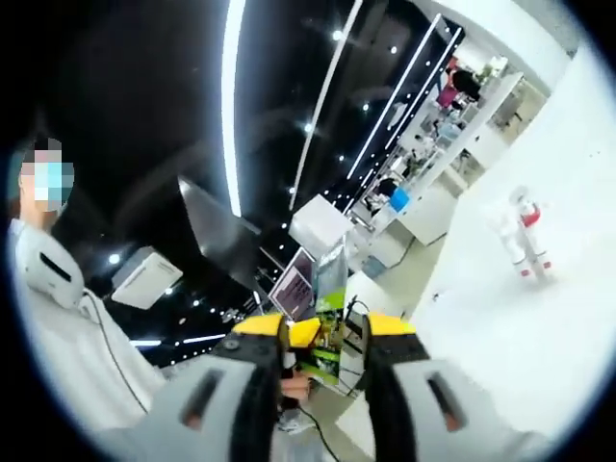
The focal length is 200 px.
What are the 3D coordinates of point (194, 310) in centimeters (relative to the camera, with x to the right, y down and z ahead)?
(-307.4, 205.1, 382.6)

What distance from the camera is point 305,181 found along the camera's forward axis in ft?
14.41

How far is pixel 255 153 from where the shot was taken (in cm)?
272.3

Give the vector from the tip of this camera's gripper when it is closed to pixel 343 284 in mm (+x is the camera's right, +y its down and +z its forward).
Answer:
(9, 2, 62)

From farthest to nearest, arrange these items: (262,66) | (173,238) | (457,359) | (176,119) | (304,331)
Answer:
(173,238), (262,66), (176,119), (457,359), (304,331)

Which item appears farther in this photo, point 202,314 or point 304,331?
point 202,314

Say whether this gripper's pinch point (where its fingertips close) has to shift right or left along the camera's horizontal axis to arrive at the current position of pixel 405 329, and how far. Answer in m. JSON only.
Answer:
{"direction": "right", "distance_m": 0.030}

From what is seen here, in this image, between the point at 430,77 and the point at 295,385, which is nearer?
the point at 295,385

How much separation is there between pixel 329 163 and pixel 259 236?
436.2cm

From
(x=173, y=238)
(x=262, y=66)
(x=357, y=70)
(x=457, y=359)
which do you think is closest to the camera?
(x=457, y=359)

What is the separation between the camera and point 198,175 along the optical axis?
2109 mm

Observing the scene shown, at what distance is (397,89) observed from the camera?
12.297ft

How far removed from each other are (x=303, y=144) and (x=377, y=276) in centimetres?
314.0

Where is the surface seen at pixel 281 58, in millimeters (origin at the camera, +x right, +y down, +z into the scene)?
(-488, -1986, 1748)

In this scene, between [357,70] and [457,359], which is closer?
[457,359]

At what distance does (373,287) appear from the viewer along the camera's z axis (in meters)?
2.08

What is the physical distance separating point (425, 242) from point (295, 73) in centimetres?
308.5

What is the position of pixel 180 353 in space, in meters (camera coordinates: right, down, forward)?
(-4.125, 3.731, 3.840)

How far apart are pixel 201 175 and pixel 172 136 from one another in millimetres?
729

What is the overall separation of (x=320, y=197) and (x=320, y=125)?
7.370 ft

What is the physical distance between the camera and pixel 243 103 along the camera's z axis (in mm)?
1929

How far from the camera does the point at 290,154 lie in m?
3.38

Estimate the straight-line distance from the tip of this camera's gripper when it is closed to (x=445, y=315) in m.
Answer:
0.45

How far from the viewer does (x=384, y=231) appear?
3.70m

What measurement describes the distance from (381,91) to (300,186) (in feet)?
9.54

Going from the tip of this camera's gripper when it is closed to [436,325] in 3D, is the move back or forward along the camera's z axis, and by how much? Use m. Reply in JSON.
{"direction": "forward", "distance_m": 0.279}

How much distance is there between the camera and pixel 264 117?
7.695 feet
